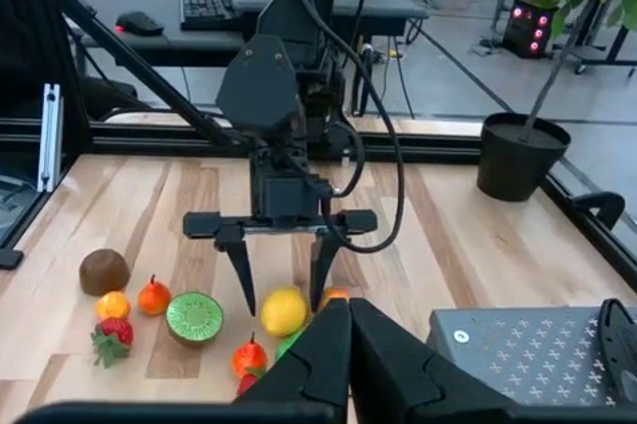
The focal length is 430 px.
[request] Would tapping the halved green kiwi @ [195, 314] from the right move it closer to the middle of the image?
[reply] No.
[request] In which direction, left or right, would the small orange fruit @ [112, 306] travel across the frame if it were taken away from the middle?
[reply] Left.
